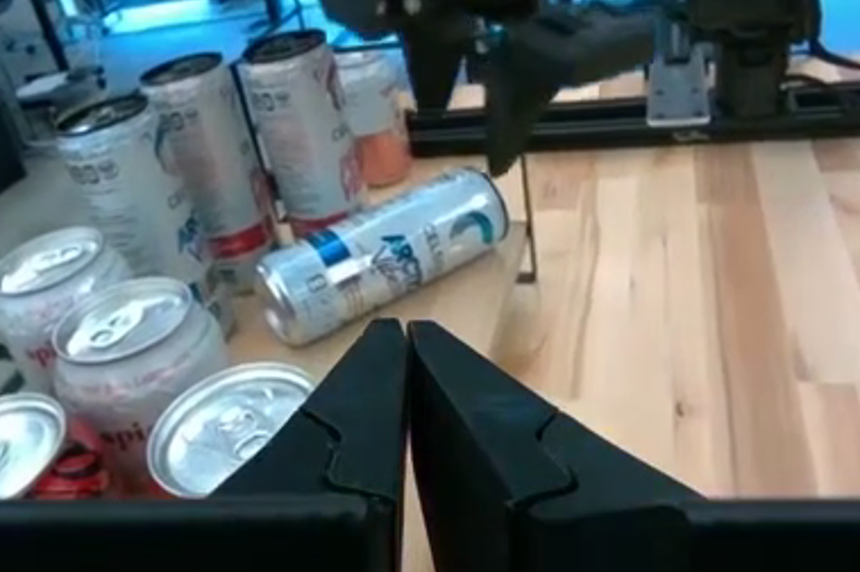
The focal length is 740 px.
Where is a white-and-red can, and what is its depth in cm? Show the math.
Pixel: (289, 62)
Edges: (265, 142), (343, 118)
Size in the image = sqrt((343 - 265)**2 + (142 - 118)**2) = 82 px
Real size ~ 5.2 cm
Distance = focal length * real size / size in the image = 740 * 5.2 / 82 = 46.9 cm
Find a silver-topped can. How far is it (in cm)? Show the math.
Pixel: (228, 414)
Edges: (155, 480), (284, 366)
Size in the image = sqrt((284 - 155)**2 + (480 - 366)**2) = 172 px
Real size ~ 5.1 cm
Distance = focal length * real size / size in the image = 740 * 5.1 / 172 = 21.9 cm
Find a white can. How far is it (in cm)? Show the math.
Pixel: (62, 264)
Edges: (7, 346), (90, 229)
Size in the image = sqrt((90 - 7)**2 + (346 - 229)**2) = 143 px
Real size ~ 6.4 cm
Distance = focal length * real size / size in the image = 740 * 6.4 / 143 = 33.1 cm
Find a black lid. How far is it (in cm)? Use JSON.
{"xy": [194, 66], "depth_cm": 45.6}
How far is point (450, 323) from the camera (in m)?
0.432
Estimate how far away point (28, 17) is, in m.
4.756
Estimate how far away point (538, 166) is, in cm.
67.9
